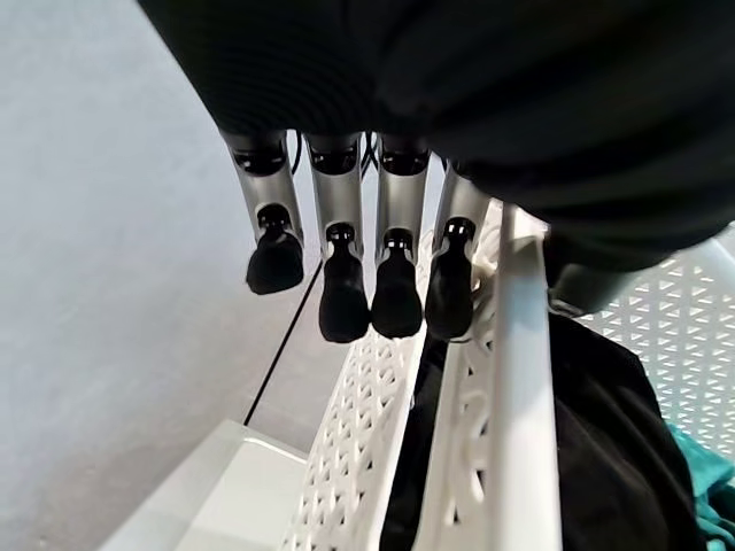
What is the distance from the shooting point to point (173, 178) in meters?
0.476

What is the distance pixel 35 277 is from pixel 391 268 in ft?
1.750

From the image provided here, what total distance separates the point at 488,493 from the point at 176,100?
0.594 metres

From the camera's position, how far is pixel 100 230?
45.8cm

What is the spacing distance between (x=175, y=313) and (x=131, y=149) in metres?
0.224

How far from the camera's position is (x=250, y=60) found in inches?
2.52

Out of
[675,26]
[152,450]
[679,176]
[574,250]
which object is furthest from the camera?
[152,450]

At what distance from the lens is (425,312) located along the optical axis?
119 millimetres

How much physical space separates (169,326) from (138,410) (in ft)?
0.355

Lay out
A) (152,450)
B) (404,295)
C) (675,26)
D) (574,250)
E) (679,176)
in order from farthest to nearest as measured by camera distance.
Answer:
(152,450), (404,295), (574,250), (679,176), (675,26)

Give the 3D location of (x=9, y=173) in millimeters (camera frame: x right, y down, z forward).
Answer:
(-463, -155, 449)

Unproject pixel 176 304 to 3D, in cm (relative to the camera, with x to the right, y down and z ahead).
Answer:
(-25.7, 1.1, 46.3)

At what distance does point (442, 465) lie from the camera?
0.104 metres

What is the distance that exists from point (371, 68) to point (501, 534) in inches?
3.45

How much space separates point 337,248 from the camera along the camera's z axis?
0.129 m

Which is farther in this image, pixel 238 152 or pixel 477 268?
pixel 477 268

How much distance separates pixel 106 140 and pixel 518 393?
59.1cm

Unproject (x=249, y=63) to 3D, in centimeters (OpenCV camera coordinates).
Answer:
(-2.3, -4.2, 6.4)

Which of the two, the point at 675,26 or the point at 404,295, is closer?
the point at 675,26

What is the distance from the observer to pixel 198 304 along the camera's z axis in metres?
0.467

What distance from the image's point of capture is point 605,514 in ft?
0.346

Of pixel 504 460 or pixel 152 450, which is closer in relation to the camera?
pixel 504 460

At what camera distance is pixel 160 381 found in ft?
1.488
